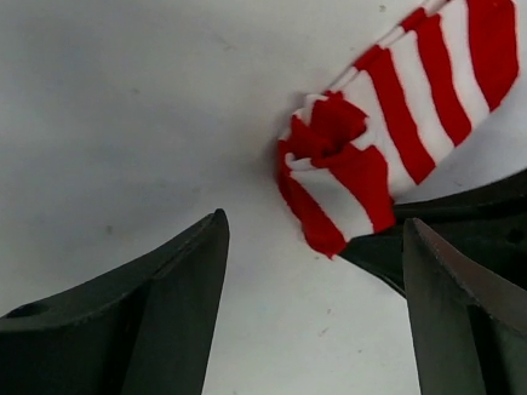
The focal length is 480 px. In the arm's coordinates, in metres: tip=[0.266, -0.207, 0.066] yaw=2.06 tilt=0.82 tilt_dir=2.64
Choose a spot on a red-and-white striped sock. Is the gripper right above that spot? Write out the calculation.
Red-and-white striped sock: at (366, 139)
Going straight down, the gripper lands at: (223, 165)
Error right in the picture ≈ 0.054 m
Error up in the picture ≈ 0.004 m
Picture right, in the arm's axes = (cos(yaw), sin(yaw)) = (cos(2.06), sin(2.06)) = (-0.470, 0.883)
Picture up, in the arm's axes = (-sin(yaw), cos(yaw)) = (-0.883, -0.470)
Move = error right * picture right + error up * picture up = 0.054 * (-0.470, 0.883) + 0.004 * (-0.883, -0.470) = (-0.029, 0.046) m
Target = tip + move = (0.266, -0.207) + (-0.029, 0.046) = (0.237, -0.161) m
Distance to move = sqrt((-0.029)^2 + 0.046^2) = 0.054 m
Lined up (within 0.02 m)? 0.054 >= 0.02, so no
